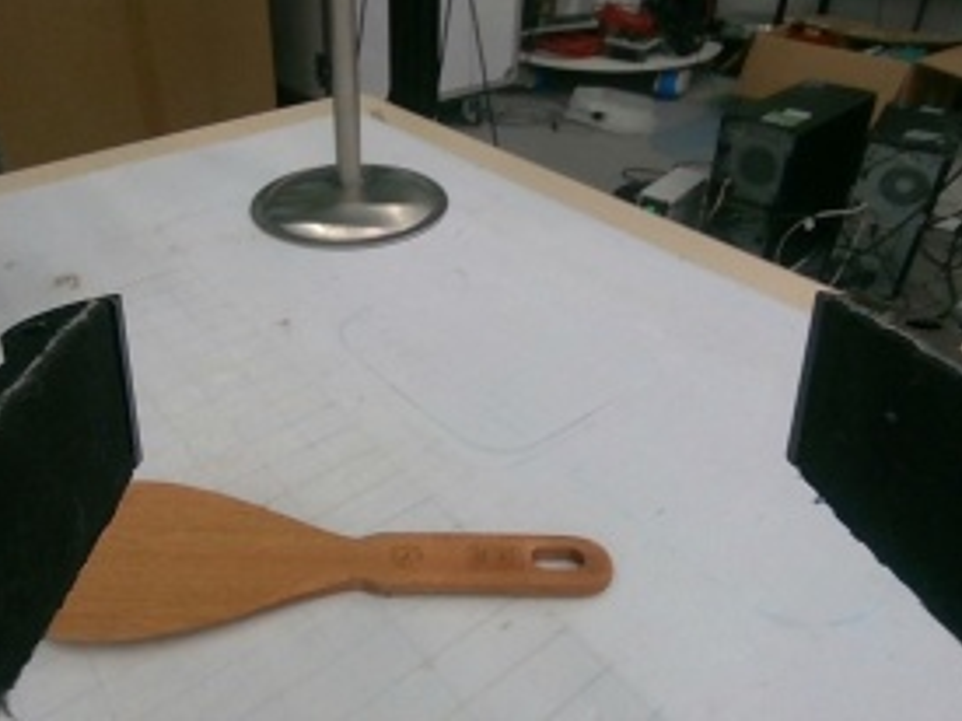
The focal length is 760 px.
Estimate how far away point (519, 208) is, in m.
0.57
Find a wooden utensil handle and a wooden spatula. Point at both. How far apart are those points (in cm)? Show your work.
Wooden utensil handle: pixel (508, 565), depth ~ 28.3 cm
Wooden spatula: pixel (204, 558), depth ~ 28.9 cm
Difference across the image ~ 11.5 cm
Depth difference = 28.9 - 28.3 = 0.6 cm
Straight-line distance = sqrt(difference across the image**2 + depth difference**2) = sqrt(11.5**2 + 0.6**2) = 11.5 cm
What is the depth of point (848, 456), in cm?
8.4
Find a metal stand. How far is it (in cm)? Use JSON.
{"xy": [337, 204], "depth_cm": 56.1}
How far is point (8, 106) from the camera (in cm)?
181.4
